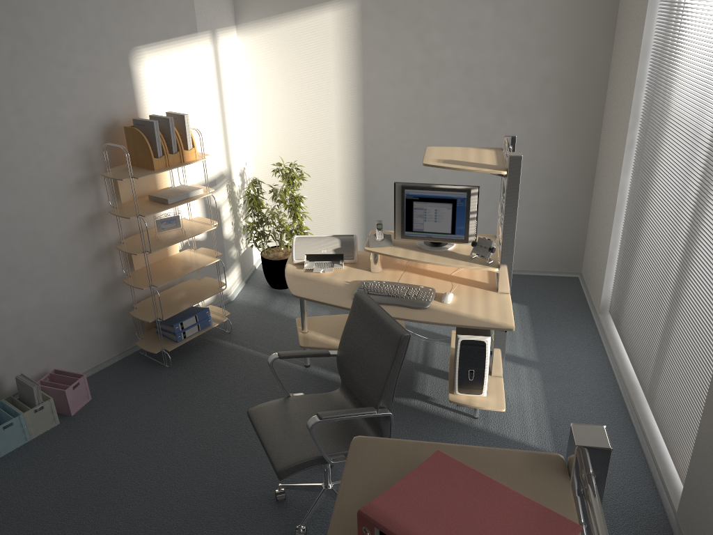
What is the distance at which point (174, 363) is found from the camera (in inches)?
173

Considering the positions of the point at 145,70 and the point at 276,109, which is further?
the point at 276,109

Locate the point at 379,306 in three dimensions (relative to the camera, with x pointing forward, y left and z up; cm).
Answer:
(291, -11, -19)

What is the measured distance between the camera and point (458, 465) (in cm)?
128

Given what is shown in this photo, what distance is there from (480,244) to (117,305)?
2.56 meters

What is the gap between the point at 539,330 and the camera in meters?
4.69

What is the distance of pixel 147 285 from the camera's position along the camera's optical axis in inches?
162

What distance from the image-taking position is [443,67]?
4982 mm

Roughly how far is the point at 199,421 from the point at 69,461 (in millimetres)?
745

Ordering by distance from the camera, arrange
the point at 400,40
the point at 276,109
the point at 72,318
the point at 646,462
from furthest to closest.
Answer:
the point at 276,109
the point at 400,40
the point at 72,318
the point at 646,462

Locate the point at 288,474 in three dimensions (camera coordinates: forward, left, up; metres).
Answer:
(2.67, 0.29, -0.90)

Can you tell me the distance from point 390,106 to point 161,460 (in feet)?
10.7

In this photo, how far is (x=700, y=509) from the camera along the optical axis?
2.73 m

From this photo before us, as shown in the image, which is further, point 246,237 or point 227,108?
point 246,237

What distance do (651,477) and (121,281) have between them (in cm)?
355

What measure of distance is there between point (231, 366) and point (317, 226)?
183 cm

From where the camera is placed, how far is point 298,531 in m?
2.95

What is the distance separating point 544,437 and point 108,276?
9.93 feet

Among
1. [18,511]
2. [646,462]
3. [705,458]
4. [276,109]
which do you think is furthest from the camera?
[276,109]

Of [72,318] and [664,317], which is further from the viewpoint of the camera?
[72,318]

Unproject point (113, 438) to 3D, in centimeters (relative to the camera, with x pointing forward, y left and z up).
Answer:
(368, 145, -102)

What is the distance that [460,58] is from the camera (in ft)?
16.2

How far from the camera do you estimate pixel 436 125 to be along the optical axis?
5.19 m
